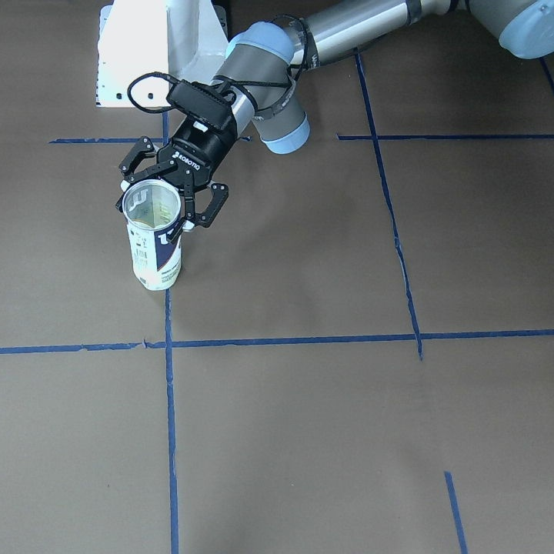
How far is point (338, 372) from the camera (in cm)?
82.9
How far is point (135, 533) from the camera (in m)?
0.725
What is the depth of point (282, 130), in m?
0.799
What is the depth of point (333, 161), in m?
0.997
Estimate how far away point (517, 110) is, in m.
1.069
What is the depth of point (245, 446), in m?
0.777
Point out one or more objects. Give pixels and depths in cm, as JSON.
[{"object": "clear tennis ball can", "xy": [151, 207], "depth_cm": 76.0}]
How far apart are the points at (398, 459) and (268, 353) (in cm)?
24.4
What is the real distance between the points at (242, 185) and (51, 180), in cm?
34.4
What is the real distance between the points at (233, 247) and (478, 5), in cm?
52.0
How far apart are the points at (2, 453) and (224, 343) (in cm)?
36.1
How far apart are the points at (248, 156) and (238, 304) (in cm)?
29.3
